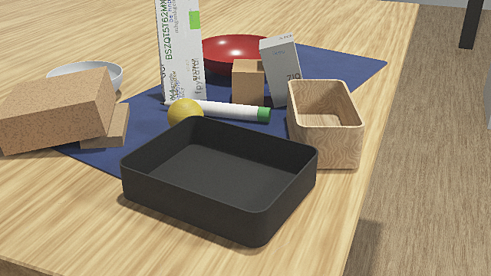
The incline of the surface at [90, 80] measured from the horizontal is 10°.
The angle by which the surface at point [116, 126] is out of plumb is 90°.
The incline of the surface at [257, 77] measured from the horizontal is 90°.
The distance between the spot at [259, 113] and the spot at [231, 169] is 11 cm.
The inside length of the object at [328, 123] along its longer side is 13 cm.
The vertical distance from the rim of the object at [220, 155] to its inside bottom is 3 cm.
